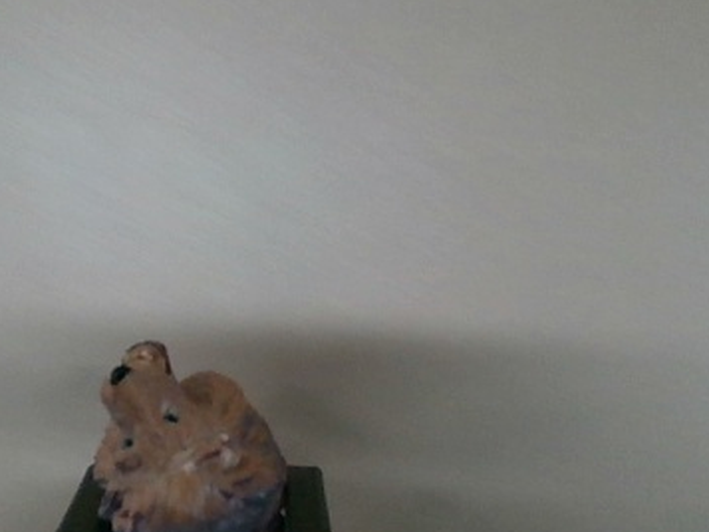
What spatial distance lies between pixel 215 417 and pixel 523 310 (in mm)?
113

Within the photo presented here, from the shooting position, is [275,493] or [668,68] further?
[668,68]

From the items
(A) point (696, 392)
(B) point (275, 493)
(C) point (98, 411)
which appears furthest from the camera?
(A) point (696, 392)

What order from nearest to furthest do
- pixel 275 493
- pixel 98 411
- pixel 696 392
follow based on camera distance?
pixel 275 493 < pixel 98 411 < pixel 696 392

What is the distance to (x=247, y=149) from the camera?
21.5 centimetres

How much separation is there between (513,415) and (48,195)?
14.5cm

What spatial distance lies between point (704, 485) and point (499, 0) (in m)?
0.15

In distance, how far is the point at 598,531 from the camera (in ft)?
0.75

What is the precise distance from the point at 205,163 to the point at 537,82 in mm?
97

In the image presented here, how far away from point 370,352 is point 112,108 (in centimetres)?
10.1

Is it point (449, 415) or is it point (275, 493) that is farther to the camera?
point (449, 415)

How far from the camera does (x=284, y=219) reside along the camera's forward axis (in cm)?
21.7

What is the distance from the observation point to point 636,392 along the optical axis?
0.753 feet

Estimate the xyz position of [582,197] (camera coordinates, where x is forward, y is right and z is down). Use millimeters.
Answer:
(226, 63, -20)

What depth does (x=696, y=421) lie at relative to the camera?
23.2 centimetres

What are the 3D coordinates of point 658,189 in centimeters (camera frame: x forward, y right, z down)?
(22.9, 8.5, -2.2)

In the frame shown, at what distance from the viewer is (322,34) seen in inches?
8.54

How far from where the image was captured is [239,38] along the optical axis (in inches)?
8.42

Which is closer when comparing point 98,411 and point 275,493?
point 275,493

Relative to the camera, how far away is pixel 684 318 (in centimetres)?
23.1

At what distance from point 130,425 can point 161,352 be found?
0.02 metres

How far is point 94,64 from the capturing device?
0.684 feet

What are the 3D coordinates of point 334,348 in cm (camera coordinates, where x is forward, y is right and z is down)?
(21.9, -0.6, 2.3)
